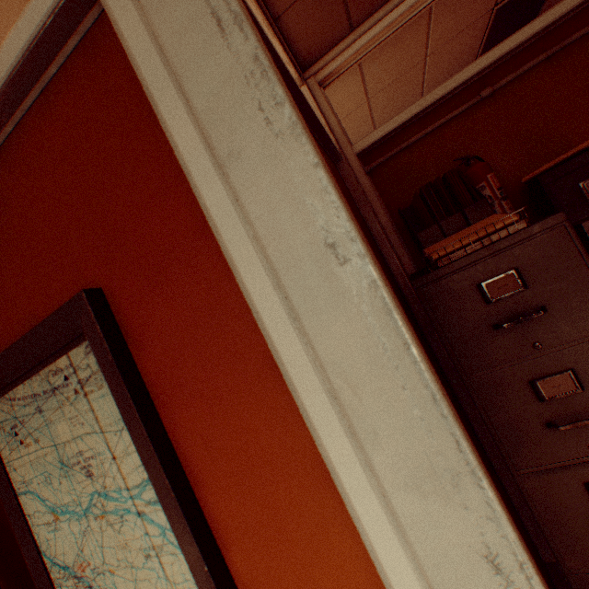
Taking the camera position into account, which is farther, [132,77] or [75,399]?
[75,399]

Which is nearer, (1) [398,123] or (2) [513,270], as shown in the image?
(2) [513,270]

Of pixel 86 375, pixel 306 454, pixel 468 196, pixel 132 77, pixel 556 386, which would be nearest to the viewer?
pixel 306 454

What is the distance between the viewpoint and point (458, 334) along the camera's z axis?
1.32 meters

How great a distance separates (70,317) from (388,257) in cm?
170

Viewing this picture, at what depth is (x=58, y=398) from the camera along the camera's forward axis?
0.80 meters

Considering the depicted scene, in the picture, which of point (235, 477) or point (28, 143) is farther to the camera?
point (28, 143)

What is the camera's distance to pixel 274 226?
479 millimetres

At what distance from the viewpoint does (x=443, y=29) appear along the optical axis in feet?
7.50

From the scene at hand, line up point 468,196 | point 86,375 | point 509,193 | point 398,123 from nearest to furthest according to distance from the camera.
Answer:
1. point 86,375
2. point 468,196
3. point 509,193
4. point 398,123

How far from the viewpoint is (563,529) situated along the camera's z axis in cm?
126

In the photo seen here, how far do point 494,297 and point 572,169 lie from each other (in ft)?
2.08

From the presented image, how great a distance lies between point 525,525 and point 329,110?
294 centimetres

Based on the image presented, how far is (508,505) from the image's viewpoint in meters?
1.51

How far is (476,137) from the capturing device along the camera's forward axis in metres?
1.80

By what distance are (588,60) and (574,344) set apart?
1590 millimetres

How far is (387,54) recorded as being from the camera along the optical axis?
7.41 feet

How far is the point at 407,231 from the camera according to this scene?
200cm

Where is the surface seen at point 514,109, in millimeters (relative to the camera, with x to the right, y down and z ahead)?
(1289, -1079, 1723)

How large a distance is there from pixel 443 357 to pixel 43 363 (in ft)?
6.43

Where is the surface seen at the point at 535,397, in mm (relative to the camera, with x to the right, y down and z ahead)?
(1016, 433, 1243)

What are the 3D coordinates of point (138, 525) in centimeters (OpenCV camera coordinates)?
(-39, 58, 74)

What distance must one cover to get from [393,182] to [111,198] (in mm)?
1782
